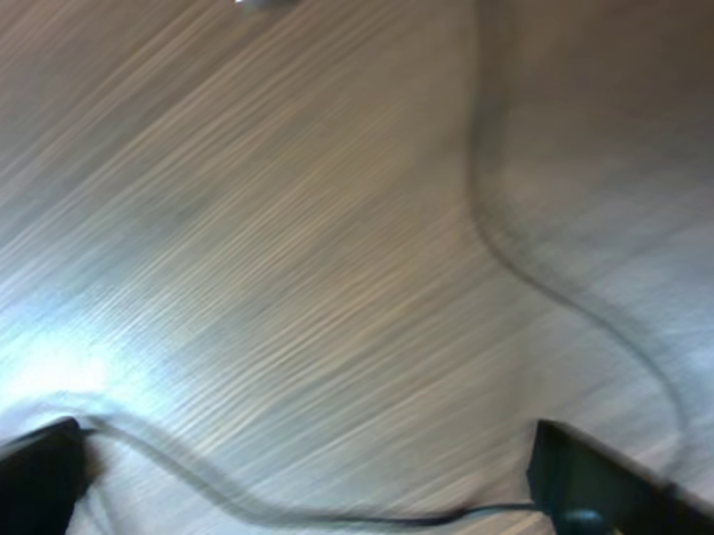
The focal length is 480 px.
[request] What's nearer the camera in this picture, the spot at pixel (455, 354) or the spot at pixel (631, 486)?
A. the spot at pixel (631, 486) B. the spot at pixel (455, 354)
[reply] A.
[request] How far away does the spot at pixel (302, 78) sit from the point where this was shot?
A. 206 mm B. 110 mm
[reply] A.
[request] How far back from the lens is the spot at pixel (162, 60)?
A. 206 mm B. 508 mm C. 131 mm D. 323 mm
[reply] A.
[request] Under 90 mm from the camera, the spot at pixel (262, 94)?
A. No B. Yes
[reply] A.
